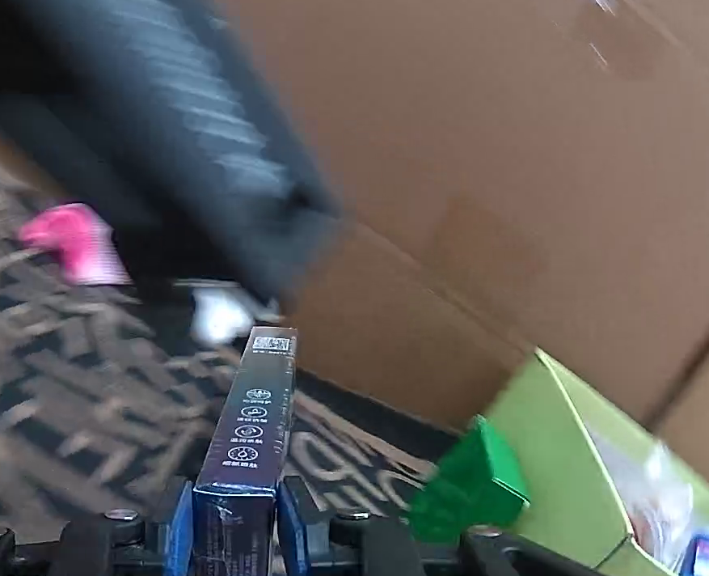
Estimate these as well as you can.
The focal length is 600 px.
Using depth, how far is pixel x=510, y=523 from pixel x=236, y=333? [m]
0.192 m
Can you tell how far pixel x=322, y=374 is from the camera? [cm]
38.6 cm
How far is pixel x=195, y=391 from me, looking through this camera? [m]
0.270 m
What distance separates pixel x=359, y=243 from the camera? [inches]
14.5 in
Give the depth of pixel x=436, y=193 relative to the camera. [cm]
35.9 cm
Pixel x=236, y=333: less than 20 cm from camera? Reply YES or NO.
NO
